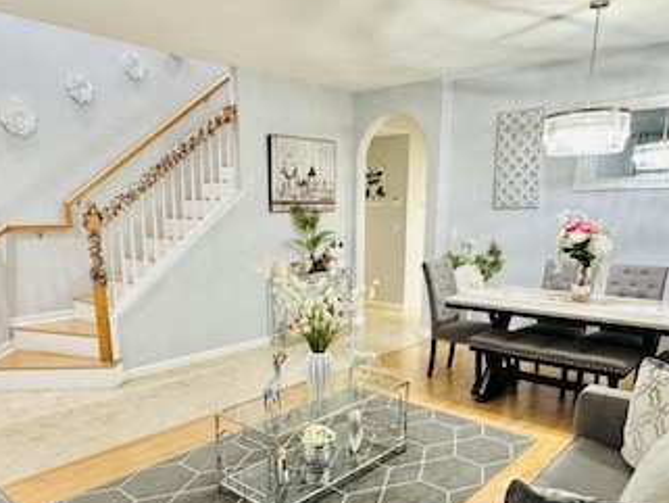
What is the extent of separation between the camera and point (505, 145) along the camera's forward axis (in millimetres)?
5377

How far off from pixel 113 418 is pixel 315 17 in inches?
119

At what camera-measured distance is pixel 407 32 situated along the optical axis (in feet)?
13.7

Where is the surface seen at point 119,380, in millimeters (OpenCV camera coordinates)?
(-1758, 1075, 4164)

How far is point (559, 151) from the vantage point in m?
3.73

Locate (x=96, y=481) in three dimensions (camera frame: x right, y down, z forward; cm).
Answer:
(-124, 120, 258)

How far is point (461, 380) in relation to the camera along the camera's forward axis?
428 cm

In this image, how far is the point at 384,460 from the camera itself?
2807 mm

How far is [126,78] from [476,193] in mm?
3714

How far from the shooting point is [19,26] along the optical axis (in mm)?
4926

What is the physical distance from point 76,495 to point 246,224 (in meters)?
3.24

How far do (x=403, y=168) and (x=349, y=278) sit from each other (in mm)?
2095

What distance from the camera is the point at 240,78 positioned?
17.3 ft

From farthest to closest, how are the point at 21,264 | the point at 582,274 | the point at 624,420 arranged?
the point at 21,264 → the point at 582,274 → the point at 624,420

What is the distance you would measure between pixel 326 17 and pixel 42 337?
136 inches

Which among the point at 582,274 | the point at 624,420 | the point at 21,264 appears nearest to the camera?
the point at 624,420

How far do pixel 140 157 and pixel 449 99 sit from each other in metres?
3.21

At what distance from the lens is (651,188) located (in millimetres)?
4578

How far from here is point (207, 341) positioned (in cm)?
497

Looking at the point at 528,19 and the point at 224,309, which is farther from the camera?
the point at 224,309

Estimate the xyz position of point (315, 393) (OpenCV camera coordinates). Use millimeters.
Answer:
(-105, 768, 2728)

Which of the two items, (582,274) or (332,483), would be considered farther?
(582,274)
